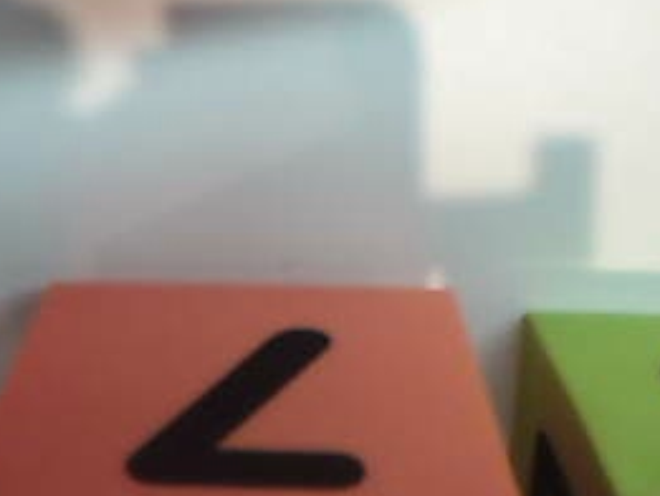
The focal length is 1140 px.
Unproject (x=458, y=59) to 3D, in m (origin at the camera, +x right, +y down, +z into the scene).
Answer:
(0.016, -0.023, 0.141)

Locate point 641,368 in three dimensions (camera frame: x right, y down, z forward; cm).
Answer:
(3.8, 1.5, 14.4)

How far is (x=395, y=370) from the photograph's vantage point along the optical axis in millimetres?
121

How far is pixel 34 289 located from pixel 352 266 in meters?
0.041

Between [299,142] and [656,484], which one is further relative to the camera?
[299,142]

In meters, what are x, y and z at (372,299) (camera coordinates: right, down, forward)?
(0.005, 0.006, 0.139)

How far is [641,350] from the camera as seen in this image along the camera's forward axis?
0.148 meters

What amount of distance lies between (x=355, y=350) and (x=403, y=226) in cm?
2.9

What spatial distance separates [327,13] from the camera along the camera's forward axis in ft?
0.449

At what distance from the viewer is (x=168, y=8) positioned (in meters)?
0.135

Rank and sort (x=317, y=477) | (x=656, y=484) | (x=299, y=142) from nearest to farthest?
(x=317, y=477), (x=656, y=484), (x=299, y=142)

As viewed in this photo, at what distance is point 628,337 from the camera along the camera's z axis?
0.494 feet

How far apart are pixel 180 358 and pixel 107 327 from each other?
0.012 metres

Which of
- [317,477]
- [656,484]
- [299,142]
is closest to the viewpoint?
[317,477]

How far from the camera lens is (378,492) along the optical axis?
0.324 feet

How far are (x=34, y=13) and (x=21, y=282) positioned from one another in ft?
0.115

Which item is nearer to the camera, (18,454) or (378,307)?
(18,454)

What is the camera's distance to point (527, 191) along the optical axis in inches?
5.85

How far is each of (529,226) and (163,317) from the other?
0.050 metres

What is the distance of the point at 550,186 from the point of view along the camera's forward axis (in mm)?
149

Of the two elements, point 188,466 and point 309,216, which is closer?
point 188,466

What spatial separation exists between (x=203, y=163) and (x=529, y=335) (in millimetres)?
49

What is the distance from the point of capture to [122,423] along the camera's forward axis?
10.8 cm
